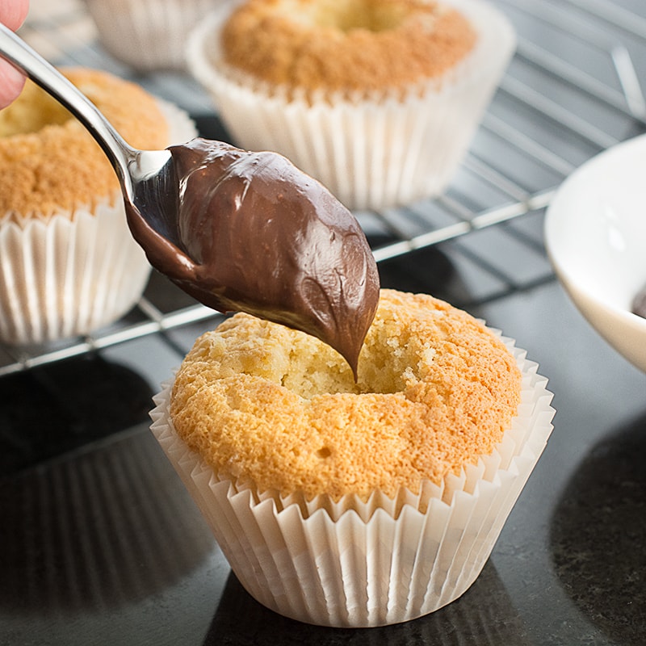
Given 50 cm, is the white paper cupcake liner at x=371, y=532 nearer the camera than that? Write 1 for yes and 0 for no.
1

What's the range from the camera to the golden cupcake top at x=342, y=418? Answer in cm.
Approximately 27.3 cm

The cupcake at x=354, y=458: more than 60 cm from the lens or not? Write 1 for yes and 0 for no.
0

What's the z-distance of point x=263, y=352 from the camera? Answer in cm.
Approximately 29.1 cm

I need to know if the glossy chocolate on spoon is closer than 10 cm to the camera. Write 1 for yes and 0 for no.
0

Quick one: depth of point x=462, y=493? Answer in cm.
Approximately 26.9 cm

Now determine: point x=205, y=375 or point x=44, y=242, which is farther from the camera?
Point x=44, y=242

